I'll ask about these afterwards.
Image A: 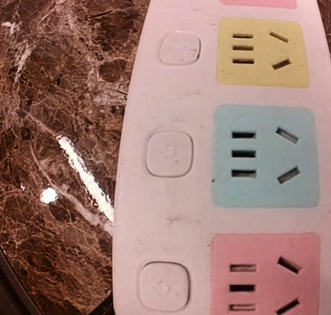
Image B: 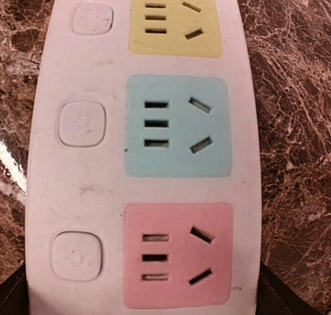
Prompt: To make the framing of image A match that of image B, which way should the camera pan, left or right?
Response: right

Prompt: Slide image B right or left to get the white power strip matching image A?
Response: right

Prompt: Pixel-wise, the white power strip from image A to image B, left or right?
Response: left

